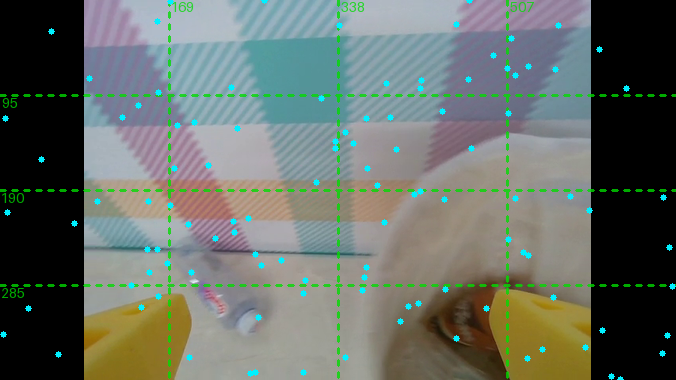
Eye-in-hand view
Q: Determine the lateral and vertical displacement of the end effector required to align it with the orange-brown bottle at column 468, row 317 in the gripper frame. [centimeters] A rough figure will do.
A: right by 14 centimetres; down by 19 centimetres
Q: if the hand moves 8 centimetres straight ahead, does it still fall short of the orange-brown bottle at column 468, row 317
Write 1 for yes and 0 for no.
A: 1
